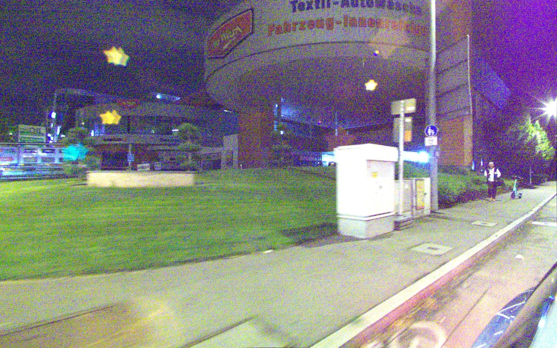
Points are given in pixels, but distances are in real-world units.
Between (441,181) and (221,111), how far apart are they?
4854cm

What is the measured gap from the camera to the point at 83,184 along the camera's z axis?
8710 mm

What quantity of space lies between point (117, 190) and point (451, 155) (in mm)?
28264

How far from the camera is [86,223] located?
5.10 meters

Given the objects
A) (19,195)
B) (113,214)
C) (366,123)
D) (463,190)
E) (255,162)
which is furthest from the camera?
(366,123)

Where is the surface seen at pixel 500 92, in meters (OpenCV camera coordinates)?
(34.66, -11.53, 44.16)

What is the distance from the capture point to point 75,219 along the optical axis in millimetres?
5279

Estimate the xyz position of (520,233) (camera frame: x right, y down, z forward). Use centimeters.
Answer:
(605, 149, 708)

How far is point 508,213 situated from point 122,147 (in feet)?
214

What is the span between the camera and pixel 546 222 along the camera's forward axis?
8601 mm

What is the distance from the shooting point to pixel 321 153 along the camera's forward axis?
55.7 meters

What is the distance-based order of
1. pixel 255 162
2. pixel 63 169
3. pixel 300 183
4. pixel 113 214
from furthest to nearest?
1. pixel 255 162
2. pixel 63 169
3. pixel 300 183
4. pixel 113 214

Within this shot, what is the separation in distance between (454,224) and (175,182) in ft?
25.1

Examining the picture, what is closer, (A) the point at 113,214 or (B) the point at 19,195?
(A) the point at 113,214

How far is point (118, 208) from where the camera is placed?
19.1 ft

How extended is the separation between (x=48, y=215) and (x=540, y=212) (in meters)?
15.0

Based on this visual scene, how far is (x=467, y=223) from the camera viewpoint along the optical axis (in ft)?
24.9

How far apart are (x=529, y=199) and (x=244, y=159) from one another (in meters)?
40.1

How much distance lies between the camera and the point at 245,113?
5003 centimetres

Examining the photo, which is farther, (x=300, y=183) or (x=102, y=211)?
(x=300, y=183)

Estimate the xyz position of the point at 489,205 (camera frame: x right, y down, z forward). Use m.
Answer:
(8.69, 1.35, 11.63)

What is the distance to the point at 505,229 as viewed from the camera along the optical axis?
6861mm
